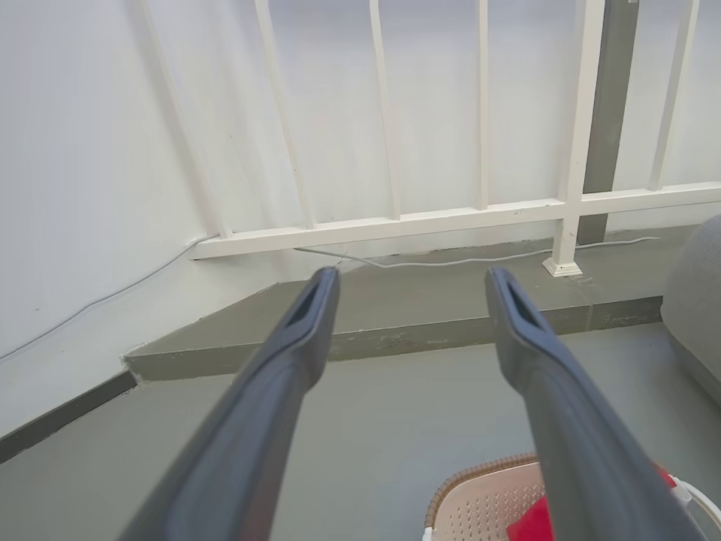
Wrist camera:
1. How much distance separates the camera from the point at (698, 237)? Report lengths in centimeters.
It's roughly 52.3 centimeters from the lens.
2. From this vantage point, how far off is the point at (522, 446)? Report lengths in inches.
The depth is 22.8 inches.
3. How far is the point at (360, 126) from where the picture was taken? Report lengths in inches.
Looks like 37.6 inches.
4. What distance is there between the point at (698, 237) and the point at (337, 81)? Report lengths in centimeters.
Just about 82.4 centimeters.
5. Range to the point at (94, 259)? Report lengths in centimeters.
It's about 74.4 centimeters away.
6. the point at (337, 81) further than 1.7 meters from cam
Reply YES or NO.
NO
